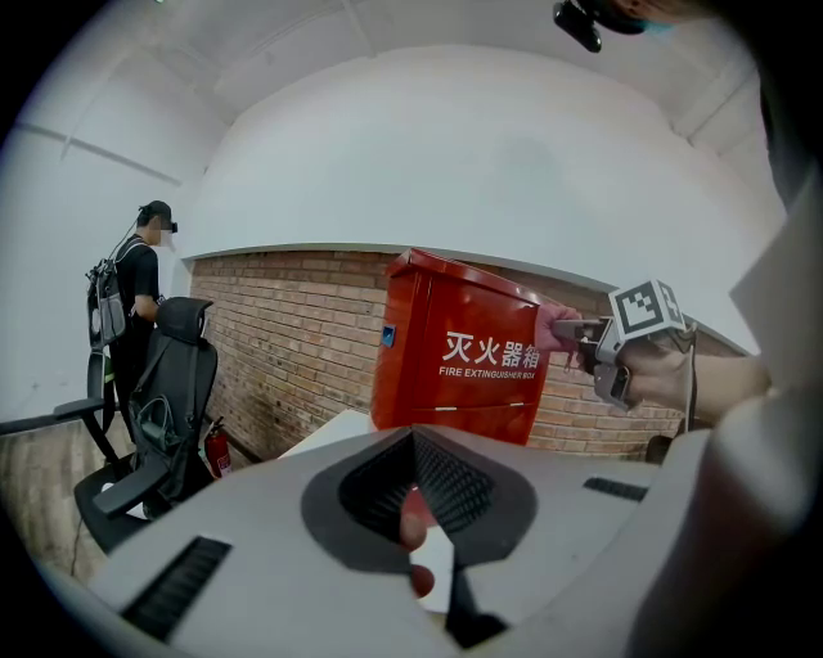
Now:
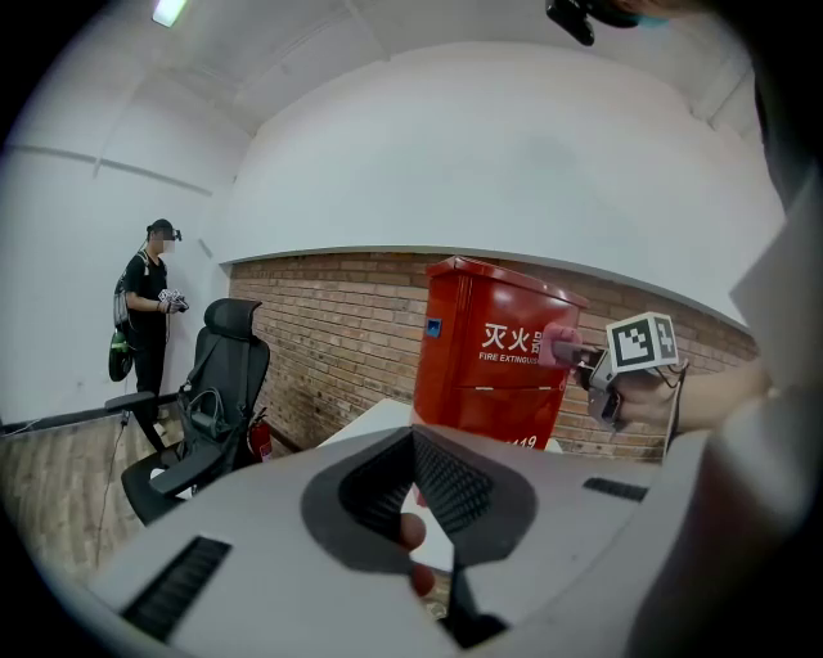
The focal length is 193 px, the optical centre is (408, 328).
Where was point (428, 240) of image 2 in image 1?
[394, 239]
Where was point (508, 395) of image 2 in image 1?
[475, 414]
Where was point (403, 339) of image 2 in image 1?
[366, 346]
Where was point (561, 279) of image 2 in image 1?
[534, 285]
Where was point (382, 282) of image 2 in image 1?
[345, 283]
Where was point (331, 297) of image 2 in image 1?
[291, 298]
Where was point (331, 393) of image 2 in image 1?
[290, 403]
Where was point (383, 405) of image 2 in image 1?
[345, 416]
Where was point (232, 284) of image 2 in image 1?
[193, 282]
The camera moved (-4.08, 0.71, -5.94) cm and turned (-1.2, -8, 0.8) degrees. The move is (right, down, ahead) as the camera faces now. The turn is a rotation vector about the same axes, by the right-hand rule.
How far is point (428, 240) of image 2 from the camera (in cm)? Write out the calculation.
Same point in image 1: (394, 239)
Lens distortion: small
Without the rotation = (394, 239) rotated by (1.2, 8, -0.8) degrees = (420, 234)
Disparity in x = 420 - 428 = -8 px, too small to triangulate
Depth ≈ 69.0 cm
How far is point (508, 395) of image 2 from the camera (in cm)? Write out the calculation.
Same point in image 1: (475, 414)
Lens distortion: too large to triangulate
Depth ≈ 34.9 cm
